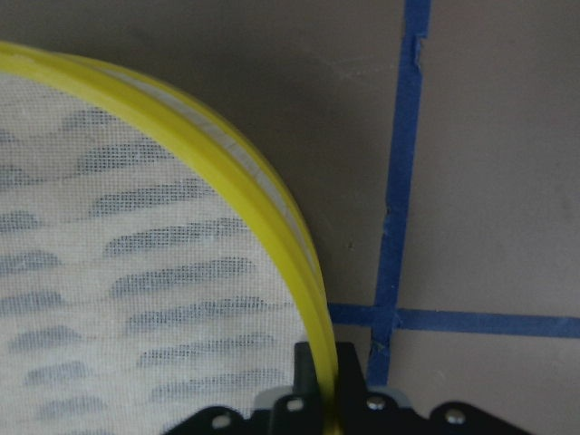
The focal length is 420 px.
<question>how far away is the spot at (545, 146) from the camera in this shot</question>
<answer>About 17.0 centimeters</answer>
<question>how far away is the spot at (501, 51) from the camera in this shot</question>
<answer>About 16.3 centimeters</answer>
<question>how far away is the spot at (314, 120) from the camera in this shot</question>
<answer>About 17.0 centimeters</answer>
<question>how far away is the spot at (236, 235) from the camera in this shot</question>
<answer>About 15.5 centimeters</answer>
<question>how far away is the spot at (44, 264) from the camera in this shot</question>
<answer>About 16.1 centimeters</answer>
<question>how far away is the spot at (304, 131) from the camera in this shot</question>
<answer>About 17.2 centimeters</answer>
